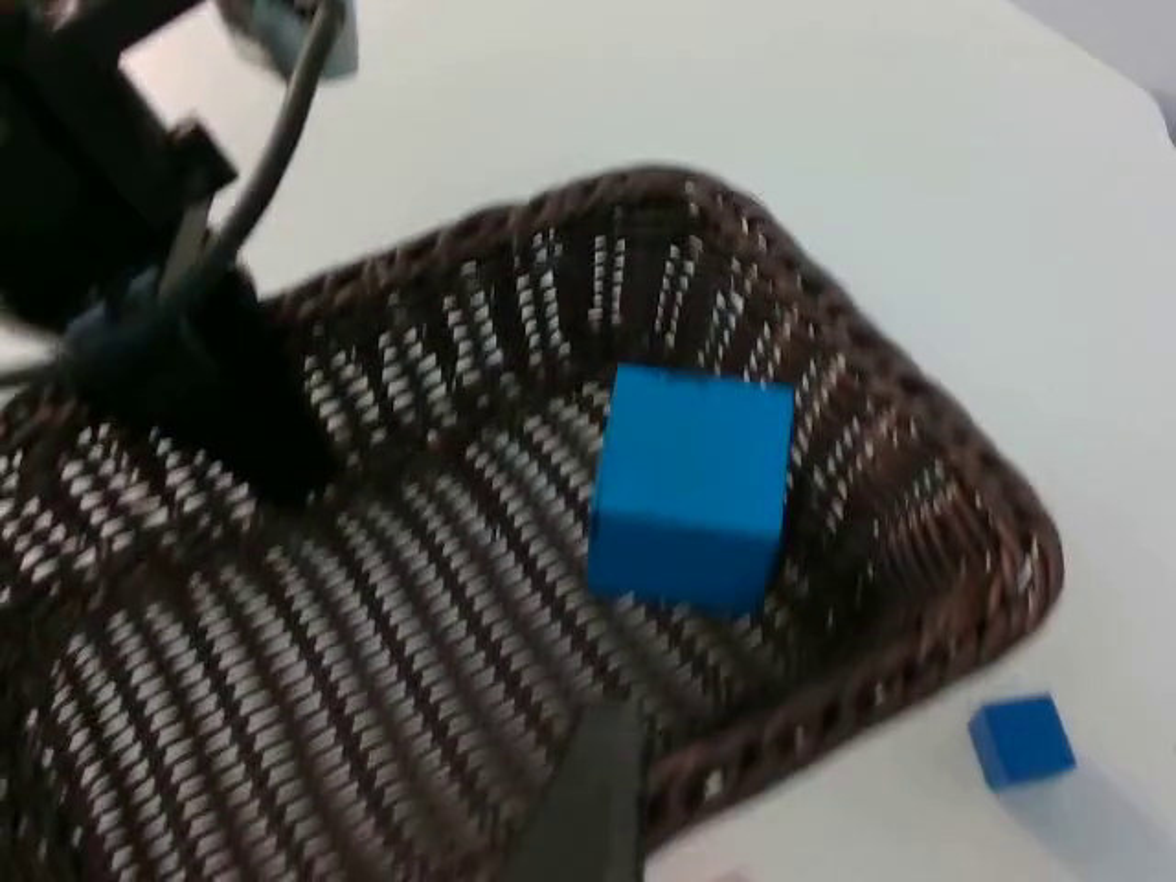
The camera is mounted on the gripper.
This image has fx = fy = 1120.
### Please determine how far apart the small blue block at x=1020, y=741 and the basket at x=423, y=607 are. I need it in inches.
9.3

